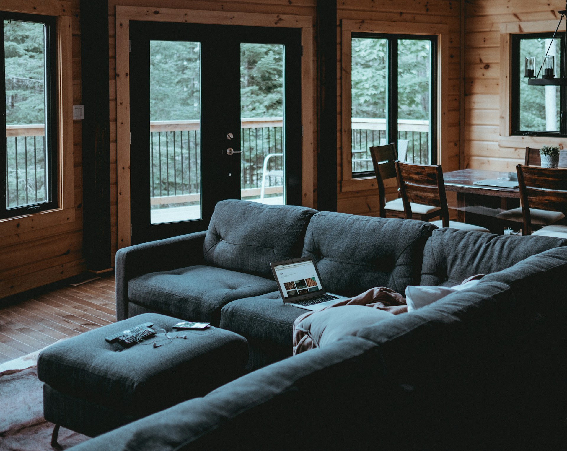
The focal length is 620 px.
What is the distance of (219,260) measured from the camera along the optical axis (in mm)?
3918

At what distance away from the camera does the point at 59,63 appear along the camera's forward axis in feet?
16.1

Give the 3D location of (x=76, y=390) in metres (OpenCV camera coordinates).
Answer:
(-0.82, 0.65, 2.47)

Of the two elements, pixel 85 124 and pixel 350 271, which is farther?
pixel 85 124

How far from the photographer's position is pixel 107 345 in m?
2.64

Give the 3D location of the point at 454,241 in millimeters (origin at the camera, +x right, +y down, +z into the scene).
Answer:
(817, 76, 2977)

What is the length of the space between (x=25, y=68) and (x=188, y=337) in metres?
3.13

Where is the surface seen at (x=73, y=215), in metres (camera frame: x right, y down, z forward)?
(-1.73, -0.08, 5.16)

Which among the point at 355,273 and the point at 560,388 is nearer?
the point at 560,388

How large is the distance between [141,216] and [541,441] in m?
4.02

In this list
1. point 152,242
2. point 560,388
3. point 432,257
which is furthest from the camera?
point 152,242

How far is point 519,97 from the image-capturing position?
7.03 meters

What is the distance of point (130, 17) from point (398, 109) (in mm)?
3193

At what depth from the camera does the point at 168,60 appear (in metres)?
5.52

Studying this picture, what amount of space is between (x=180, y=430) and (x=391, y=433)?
1.90 feet

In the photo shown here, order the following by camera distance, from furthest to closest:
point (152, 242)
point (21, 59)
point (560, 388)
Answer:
point (21, 59) → point (152, 242) → point (560, 388)

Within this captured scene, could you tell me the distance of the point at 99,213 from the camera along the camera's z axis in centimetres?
529

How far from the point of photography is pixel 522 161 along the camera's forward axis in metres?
7.01

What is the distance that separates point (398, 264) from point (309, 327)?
3.36 feet

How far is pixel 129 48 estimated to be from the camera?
5.30 meters

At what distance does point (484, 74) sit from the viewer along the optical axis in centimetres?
720

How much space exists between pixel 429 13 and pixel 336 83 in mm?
1543

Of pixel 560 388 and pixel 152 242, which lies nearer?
pixel 560 388
